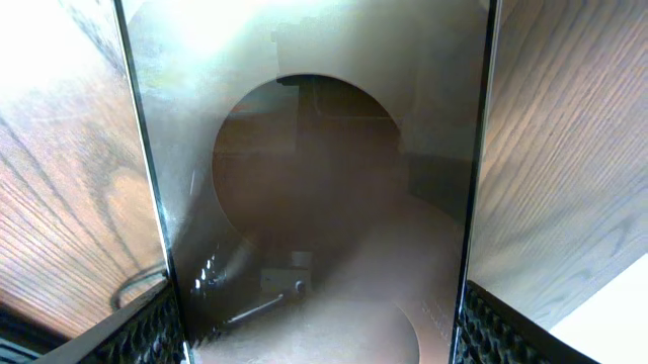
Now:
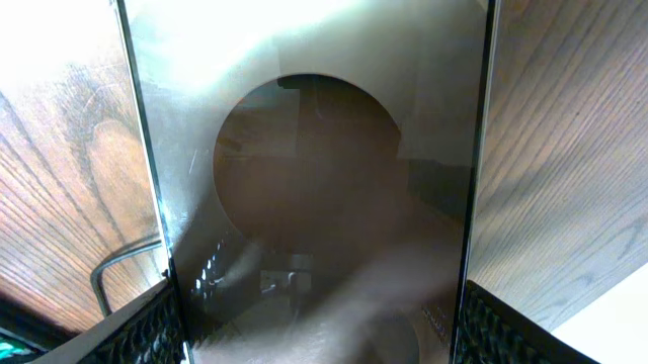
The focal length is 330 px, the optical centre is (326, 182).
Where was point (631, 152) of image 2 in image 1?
[609, 161]
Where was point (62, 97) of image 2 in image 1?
[81, 153]
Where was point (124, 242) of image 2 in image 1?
[139, 268]
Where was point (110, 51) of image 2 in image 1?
[123, 113]
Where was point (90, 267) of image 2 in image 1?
[109, 292]
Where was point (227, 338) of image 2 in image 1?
moved
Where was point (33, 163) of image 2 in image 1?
[57, 208]
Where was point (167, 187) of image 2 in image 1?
moved
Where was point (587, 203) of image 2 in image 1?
[574, 208]
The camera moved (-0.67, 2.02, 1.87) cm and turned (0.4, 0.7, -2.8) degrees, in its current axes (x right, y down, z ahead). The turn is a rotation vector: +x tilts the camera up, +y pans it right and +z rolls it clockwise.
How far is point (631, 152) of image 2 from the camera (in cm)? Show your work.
Same point in image 1: (609, 161)
Lens distortion: small
With the camera's turn undone = (609, 161) rotated by (-0.4, -0.7, 2.8) degrees = (603, 177)
Shift in x = 603 - 631 = -28 px
Pixels from centre = 603 - 326 = 277 px
Depth = (focal length * move right - pixels from centre * move ahead) / shift = (330 * (-0.67) - 277 * 1.87) / (-28) = (-221.1 - 517.99) / (-28) = -739.09 / (-28) = 26.4 cm
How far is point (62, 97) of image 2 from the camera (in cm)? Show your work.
Same point in image 1: (81, 153)
Lens distortion: small
With the camera's turn undone = (81, 153) rotated by (-0.4, -0.7, 2.8) degrees = (77, 143)
Shift in y = 143 - 97 = 46 px
Pixels from centre = 143 - 182 = -39 px
Depth = (focal length * move down - pixels from centre * move ahead) / shift = (330 * 2.02 - (-39) * 1.87) / 46 = (666.6 - (-72.93)) / 46 = 739.53 / 46 = 16.1 cm
